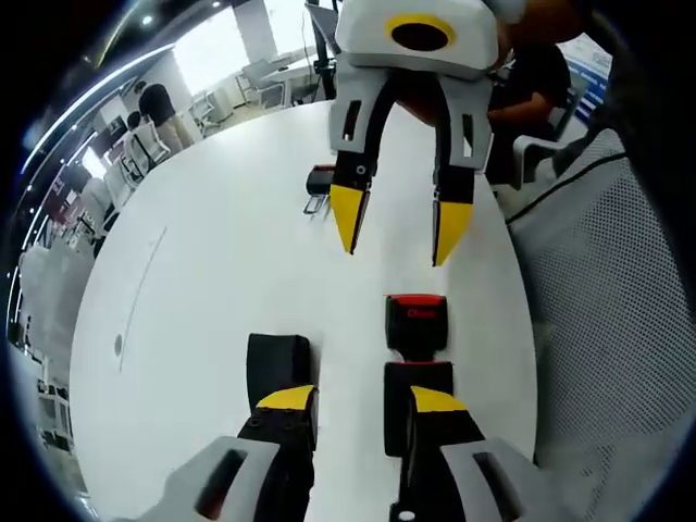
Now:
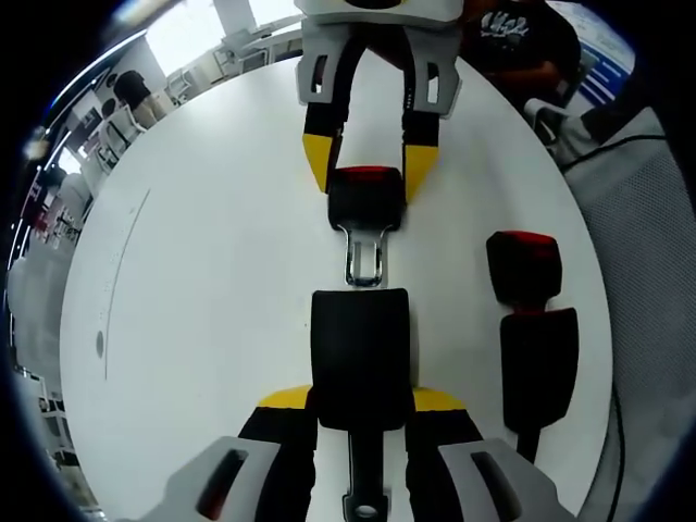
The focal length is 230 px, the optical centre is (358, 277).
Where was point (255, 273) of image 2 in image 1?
[232, 308]
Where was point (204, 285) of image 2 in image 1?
[201, 311]
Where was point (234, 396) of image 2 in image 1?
[210, 388]
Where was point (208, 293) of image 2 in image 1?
[202, 317]
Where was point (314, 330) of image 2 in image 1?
[252, 348]
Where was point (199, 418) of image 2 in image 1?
[185, 401]
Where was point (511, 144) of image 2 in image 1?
hidden
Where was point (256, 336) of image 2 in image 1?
[228, 350]
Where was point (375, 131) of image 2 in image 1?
hidden
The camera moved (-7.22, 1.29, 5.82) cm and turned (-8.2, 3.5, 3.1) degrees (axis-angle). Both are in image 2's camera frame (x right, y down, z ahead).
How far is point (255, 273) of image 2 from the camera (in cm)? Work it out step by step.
In image 1: (232, 308)
Lens distortion: too large to triangulate
Estimated depth ~ 15.9 cm
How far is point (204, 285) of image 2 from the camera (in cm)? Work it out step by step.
In image 1: (201, 311)
Lens distortion: too large to triangulate
Estimated depth ~ 16.0 cm
